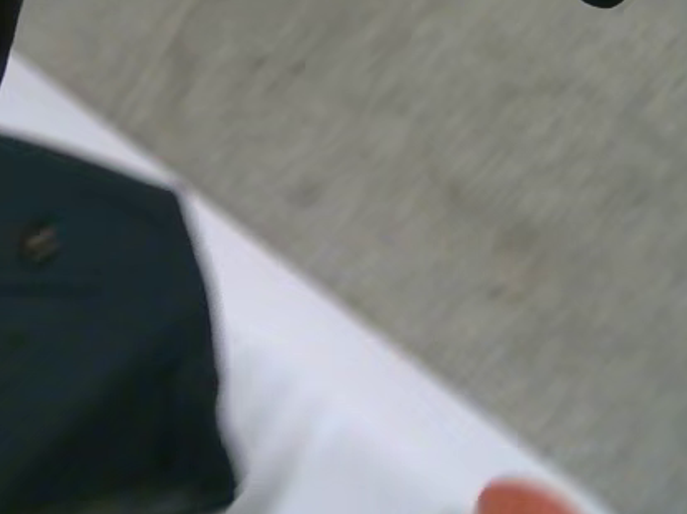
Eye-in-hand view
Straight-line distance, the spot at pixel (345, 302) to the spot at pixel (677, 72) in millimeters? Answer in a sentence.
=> A string stretched from the spot at pixel (345, 302) to the spot at pixel (677, 72) would measure 360 millimeters.
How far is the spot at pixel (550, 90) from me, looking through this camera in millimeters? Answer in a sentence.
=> Relative to the camera, the spot at pixel (550, 90) sits at a depth of 575 millimeters.
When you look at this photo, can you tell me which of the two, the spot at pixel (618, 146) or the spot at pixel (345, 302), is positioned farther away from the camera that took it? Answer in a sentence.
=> Of the spot at pixel (618, 146) and the spot at pixel (345, 302), the more remote from the camera is the spot at pixel (345, 302).
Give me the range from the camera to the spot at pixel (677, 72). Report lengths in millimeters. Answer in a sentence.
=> The picture puts the spot at pixel (677, 72) at a depth of 551 millimeters.
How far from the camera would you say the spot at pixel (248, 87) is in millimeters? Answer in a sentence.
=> Looking through the camera, the spot at pixel (248, 87) is about 630 millimeters away.
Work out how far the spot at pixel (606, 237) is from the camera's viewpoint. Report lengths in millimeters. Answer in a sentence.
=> From the viewpoint of this photo, the spot at pixel (606, 237) is 598 millimeters away.
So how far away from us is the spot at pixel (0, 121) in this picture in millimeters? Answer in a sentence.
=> The distance between the lens and the spot at pixel (0, 121) is 530 millimeters.
